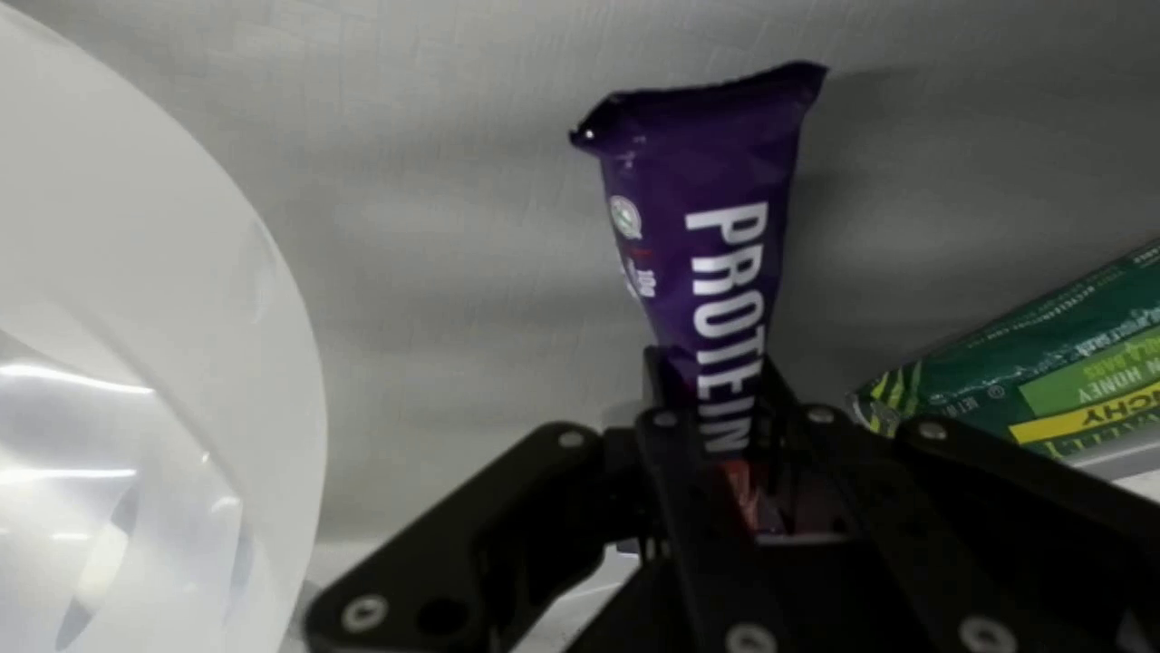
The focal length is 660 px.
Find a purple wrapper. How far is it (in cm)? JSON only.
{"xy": [694, 146], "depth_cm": 11.0}
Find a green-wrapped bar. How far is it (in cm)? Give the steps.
Location: (1045, 379)
Opposite edges: (1002, 318), (1069, 455)
Apparent size = √((1069 - 1002)² + (455 - 318)²) = 153 px
True size ≈ 3.9 cm
Depth = focal length × true size / apparent size = 660 × 3.9 / 153 = 16.8 cm
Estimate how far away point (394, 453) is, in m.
0.23
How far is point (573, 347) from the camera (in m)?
0.20
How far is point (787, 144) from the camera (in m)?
0.11
